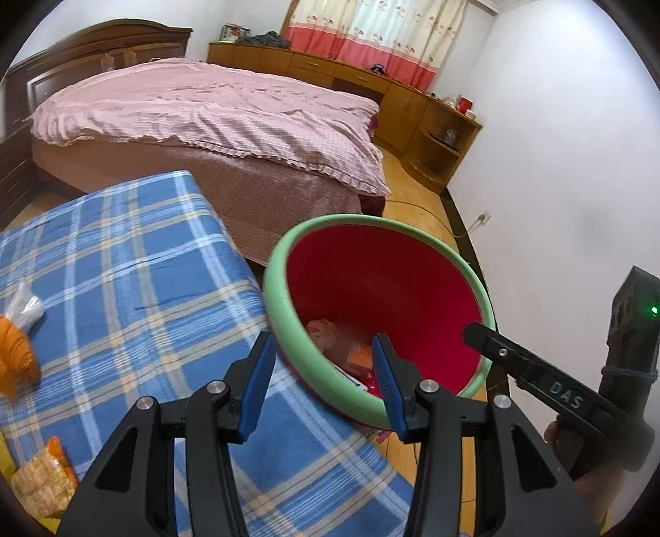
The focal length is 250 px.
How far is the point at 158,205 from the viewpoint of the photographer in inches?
9.53

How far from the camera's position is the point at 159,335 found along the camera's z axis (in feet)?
0.51

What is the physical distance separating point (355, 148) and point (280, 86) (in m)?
1.03

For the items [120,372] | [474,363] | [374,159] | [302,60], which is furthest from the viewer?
[302,60]

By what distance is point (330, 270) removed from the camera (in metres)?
0.34

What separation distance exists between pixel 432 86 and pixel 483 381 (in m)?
3.28

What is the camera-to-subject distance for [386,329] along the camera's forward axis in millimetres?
402

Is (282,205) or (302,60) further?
(302,60)

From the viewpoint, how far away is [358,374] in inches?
15.28

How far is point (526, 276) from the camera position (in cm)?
89.7

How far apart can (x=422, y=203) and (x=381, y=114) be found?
126.6 centimetres

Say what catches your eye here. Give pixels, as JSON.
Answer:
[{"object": "curtain", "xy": [371, 32]}]

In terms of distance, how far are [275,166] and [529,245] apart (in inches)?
45.03

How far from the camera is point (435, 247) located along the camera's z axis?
0.31 meters

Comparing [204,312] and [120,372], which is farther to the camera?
[204,312]

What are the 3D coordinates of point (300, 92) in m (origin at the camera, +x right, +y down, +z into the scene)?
(-0.147, -1.024, 1.166)

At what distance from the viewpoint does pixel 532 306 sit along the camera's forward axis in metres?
0.81

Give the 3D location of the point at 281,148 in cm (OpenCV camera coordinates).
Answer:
(-11.7, -32.0, 59.0)
